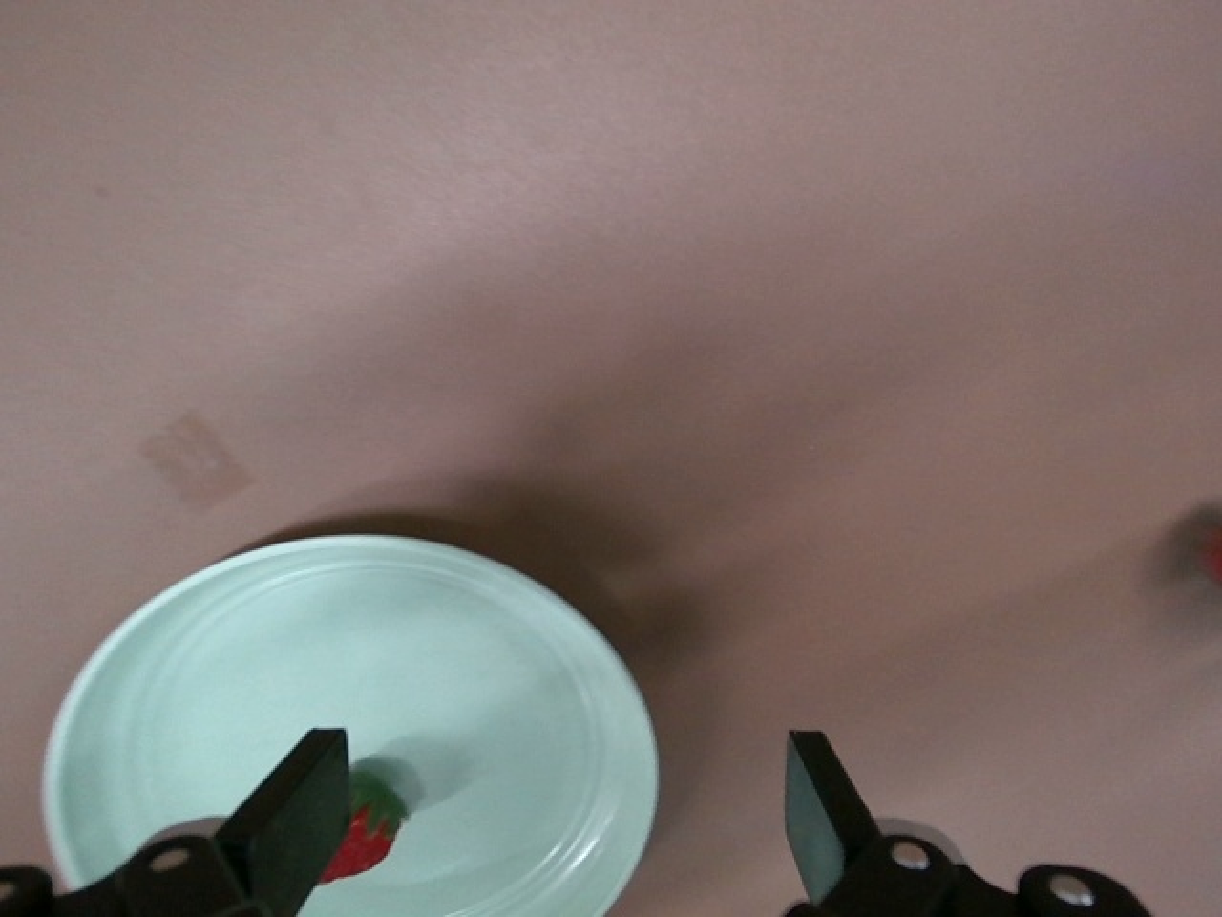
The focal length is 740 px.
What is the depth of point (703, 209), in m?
0.241
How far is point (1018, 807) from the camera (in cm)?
32.4
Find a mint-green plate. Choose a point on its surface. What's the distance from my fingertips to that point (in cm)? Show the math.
Where the fingertips would meet: pixel (570, 746), depth ~ 16.4 cm
Mint-green plate: pixel (476, 631), depth ~ 26.2 cm
Ahead = object depth - fingertip depth = 26.2 - 16.4 = 9.8 cm
Right of the fingertips ~ -3.9 cm
Down from the fingertips ~ -0.4 cm
Total distance = sqrt(ahead**2 + right**2 + down**2) = sqrt(9.8**2 + (-3.9)**2 + (-0.4)**2) = 10.6 cm
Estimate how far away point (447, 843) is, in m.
0.283
